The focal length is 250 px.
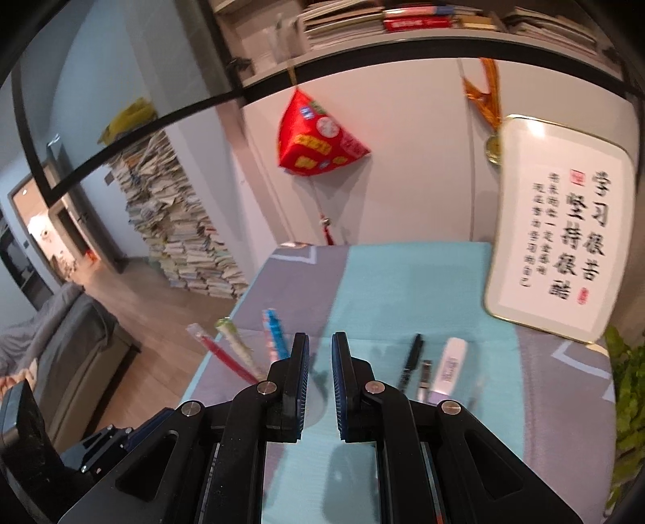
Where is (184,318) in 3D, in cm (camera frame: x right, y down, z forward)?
(-81.0, 25.8, 130.1)

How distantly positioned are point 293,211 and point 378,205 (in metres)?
0.251

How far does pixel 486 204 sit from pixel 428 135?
0.213 m

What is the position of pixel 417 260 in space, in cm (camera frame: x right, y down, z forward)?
(15.3, -2.4, 37.1)

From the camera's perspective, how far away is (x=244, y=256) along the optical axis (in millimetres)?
841

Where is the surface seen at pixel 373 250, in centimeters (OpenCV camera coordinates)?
(9.2, -4.3, 42.3)

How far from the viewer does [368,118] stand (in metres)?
0.443

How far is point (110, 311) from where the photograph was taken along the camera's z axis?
1735mm

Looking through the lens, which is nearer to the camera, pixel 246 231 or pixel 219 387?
pixel 219 387

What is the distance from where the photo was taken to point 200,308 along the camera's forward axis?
4.330 ft

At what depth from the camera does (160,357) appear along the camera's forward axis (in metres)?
1.118

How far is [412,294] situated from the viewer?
0.327 metres

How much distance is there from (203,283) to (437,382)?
136.6 centimetres

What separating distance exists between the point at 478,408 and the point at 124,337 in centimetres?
161.7

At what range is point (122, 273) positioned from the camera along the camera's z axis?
7.530 ft

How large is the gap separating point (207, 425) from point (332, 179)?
0.601 m

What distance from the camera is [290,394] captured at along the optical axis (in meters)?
0.074

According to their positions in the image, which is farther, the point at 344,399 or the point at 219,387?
the point at 219,387

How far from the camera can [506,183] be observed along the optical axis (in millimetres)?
202

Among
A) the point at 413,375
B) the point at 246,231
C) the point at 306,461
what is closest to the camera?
the point at 306,461

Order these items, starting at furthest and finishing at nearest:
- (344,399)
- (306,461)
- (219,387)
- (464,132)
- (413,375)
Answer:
(464,132)
(219,387)
(413,375)
(306,461)
(344,399)

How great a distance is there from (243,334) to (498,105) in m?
0.634

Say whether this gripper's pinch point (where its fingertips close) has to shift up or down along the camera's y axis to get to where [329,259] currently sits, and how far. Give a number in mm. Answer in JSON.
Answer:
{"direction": "up", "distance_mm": 64}

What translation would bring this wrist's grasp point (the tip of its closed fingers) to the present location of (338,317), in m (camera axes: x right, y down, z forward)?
(0.023, 0.022, 0.209)

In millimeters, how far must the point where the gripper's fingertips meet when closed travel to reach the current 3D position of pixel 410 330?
195

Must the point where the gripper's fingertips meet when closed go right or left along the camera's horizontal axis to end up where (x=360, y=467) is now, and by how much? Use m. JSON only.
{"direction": "right", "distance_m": 0.038}

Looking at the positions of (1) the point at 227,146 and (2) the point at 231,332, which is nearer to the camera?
(2) the point at 231,332
